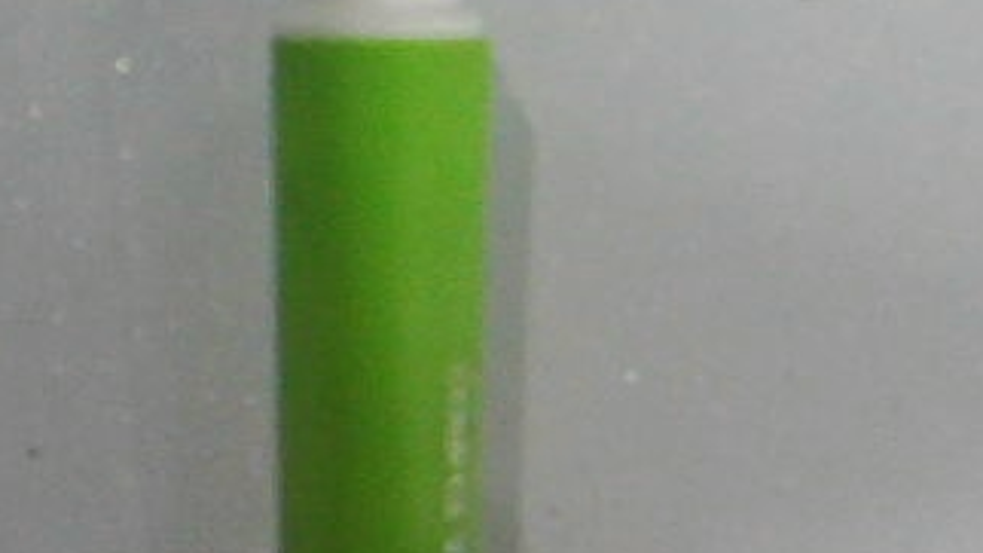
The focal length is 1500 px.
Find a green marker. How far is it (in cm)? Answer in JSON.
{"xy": [383, 68], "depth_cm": 9.5}
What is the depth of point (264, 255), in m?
0.116
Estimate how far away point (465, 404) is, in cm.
10.3
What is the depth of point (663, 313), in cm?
11.6
